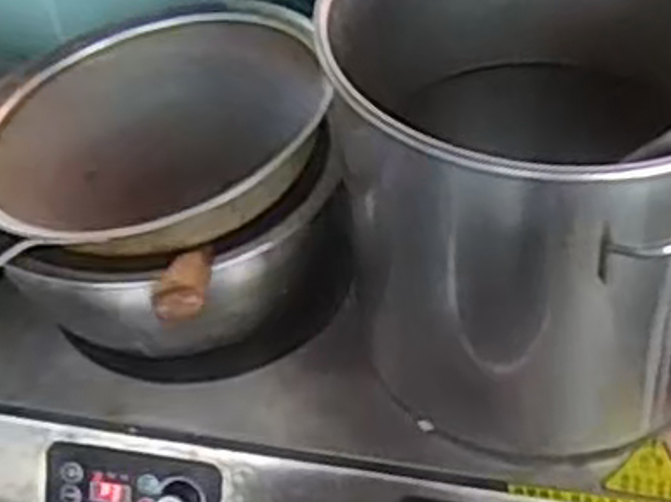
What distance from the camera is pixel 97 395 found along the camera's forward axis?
863mm

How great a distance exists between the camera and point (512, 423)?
0.77 metres

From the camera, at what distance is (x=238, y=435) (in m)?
0.83

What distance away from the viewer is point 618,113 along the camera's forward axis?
30.95 inches

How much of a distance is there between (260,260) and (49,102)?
211 mm

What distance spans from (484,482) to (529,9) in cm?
34.7

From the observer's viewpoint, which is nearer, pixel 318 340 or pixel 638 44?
pixel 638 44

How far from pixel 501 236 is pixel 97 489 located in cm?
38.9

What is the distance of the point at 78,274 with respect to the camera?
0.78 m

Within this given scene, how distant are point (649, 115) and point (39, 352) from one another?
52.0 centimetres

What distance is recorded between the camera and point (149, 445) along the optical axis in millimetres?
853

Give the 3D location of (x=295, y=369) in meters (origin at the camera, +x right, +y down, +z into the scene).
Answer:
(-0.030, 0.095, 0.871)

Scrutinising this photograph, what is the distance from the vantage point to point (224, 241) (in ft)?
2.51

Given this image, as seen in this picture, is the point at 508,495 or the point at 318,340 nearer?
the point at 508,495

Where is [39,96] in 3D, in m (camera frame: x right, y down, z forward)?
(-0.223, -0.118, 0.876)

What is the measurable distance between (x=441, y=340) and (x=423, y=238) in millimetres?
87

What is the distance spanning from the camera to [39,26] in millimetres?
1051

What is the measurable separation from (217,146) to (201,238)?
17.2cm

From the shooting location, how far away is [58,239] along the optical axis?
74.3 centimetres

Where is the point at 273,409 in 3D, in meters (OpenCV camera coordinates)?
(-0.046, 0.123, 0.845)
